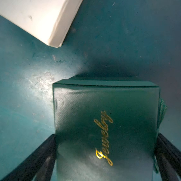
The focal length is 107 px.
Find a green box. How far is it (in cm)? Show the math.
Pixel: (99, 97)
Edge pixels: (55, 128), (157, 128)
Apparent span = 157 - 55 = 102 px
Physical span ≈ 8.4 cm
Depth = focal length · physical span / apparent span = 107 · 8.4 / 102 = 8.8 cm
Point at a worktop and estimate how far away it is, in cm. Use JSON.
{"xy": [0, 97], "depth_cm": 14.2}
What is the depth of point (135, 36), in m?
0.131
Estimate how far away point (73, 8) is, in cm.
10.9
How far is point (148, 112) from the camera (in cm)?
8.6
